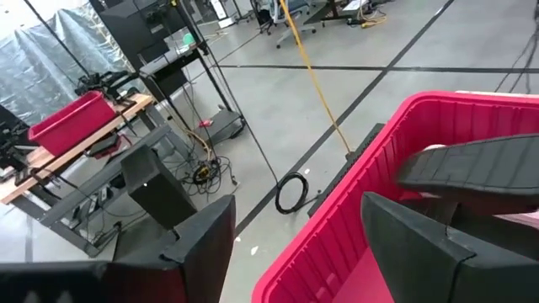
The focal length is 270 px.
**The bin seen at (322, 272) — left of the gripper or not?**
no

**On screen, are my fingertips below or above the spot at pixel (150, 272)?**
In the camera image, the fingertips are above the spot at pixel (150, 272).

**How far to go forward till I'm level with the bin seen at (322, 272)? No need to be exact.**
Ignoring sideways offset, the bin seen at (322, 272) is ahead of the fingertips along the approach axis by 28 centimeters.

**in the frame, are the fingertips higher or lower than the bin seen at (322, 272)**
In the frame, the fingertips appear higher than the bin seen at (322, 272).

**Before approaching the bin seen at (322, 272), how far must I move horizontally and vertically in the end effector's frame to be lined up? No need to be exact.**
To line the gripper up with the bin seen at (322, 272) in its own frame, it should move 8 centimeters right and 30 centimeters down.

